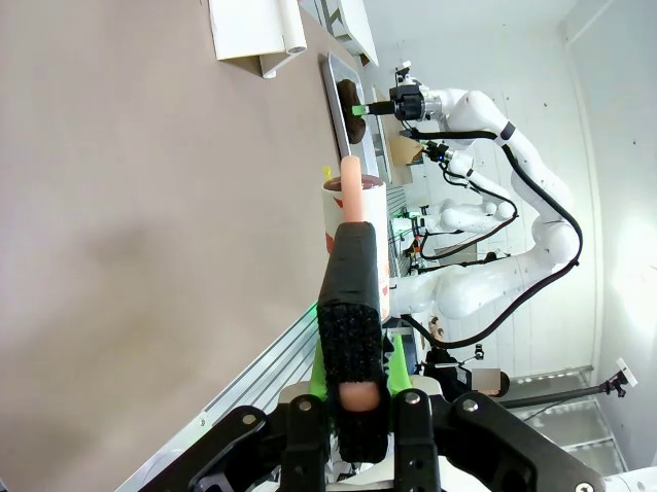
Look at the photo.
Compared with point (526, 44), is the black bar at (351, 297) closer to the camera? Yes.
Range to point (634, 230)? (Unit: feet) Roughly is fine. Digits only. 8
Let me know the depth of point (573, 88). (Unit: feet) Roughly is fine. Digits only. 10
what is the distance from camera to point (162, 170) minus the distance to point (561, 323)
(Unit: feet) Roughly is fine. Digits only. -11
